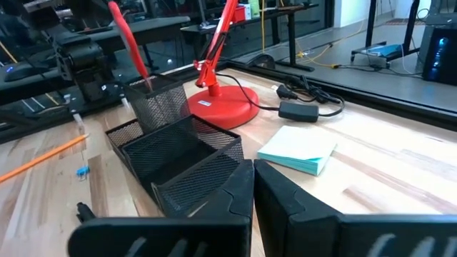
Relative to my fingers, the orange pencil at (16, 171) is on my left.
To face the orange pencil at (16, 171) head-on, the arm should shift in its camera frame down.
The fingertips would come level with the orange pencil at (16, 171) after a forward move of 8.6 in.
